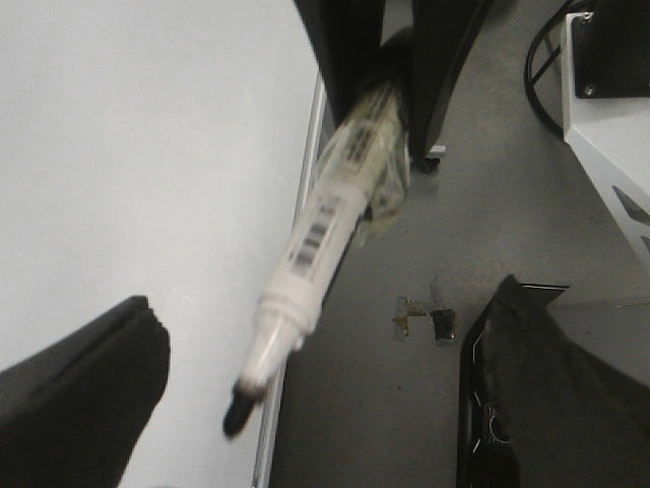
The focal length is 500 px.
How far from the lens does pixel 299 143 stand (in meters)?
0.516

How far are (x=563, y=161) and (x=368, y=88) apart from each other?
115.3 centimetres

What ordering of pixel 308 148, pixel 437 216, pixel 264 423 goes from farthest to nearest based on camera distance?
pixel 437 216 → pixel 308 148 → pixel 264 423

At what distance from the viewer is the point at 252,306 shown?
1.453 ft

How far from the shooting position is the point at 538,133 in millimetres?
1200

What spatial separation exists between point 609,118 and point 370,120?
0.345 m

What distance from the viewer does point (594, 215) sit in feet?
3.623

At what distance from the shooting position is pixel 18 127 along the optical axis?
12.60 inches

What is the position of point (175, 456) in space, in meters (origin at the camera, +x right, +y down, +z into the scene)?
(-0.111, 0.173, 0.370)

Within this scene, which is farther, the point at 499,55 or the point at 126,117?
the point at 499,55

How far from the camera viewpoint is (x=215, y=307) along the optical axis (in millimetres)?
413

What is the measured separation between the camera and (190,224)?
404mm

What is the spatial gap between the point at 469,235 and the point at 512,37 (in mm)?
568

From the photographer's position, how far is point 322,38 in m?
0.140

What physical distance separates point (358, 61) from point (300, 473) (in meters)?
1.040

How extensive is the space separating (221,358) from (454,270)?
2.594 ft

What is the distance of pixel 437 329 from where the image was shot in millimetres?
1070

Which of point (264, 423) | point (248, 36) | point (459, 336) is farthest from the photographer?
point (459, 336)

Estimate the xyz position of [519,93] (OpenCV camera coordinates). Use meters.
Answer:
(0.483, -0.320, 1.250)

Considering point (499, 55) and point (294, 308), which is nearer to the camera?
point (294, 308)

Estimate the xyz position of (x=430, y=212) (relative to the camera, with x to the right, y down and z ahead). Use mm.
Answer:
(245, -20, 1168)

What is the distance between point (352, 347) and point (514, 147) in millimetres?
606

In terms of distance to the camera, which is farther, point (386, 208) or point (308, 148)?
point (308, 148)
